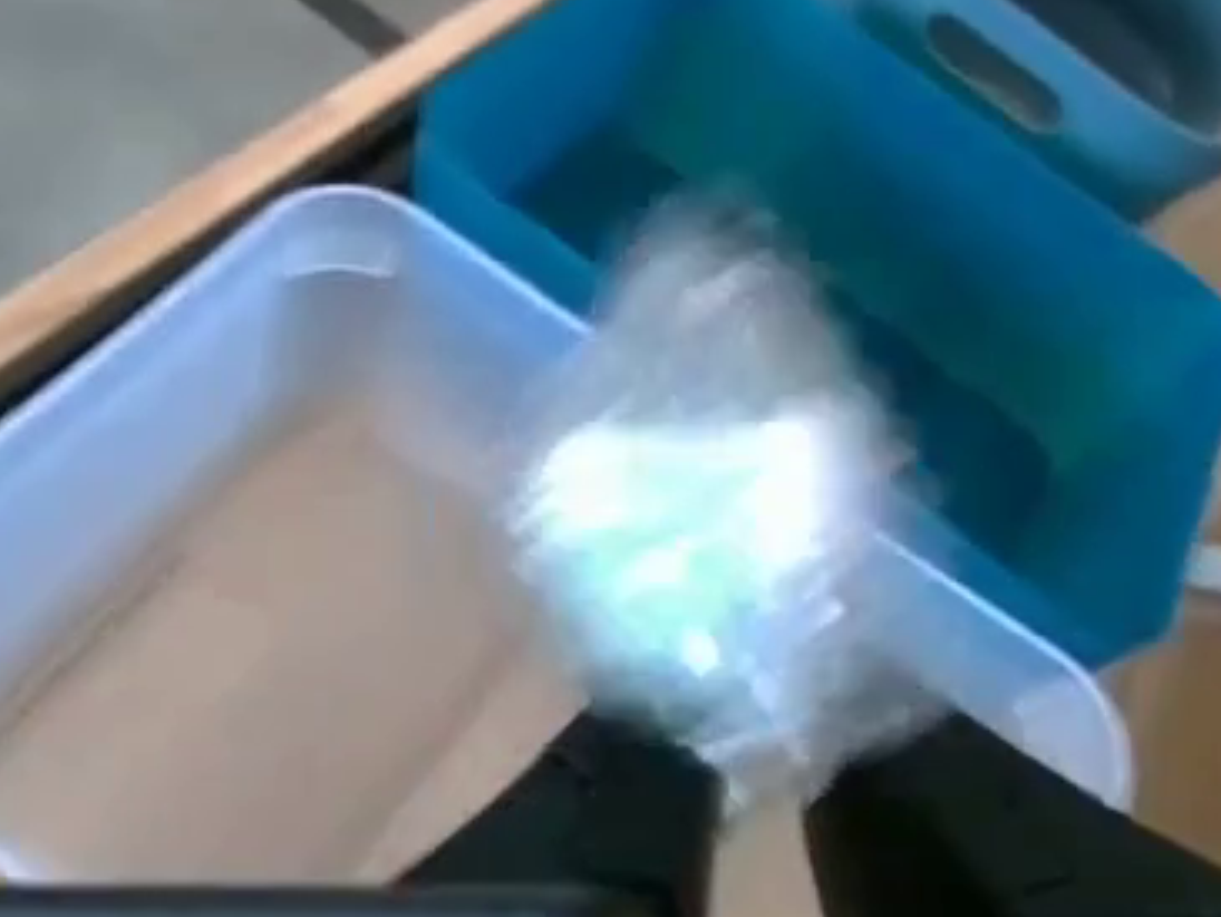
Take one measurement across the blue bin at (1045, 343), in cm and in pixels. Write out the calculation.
Actual size ≈ 18.2 cm
Edges: (516, 31), (1203, 509)
Size in pixels = √((1203 − 516)² + (509 − 31)²) = 837 px
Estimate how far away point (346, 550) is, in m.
0.227
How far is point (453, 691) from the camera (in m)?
0.221
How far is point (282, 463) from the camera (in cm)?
23.1
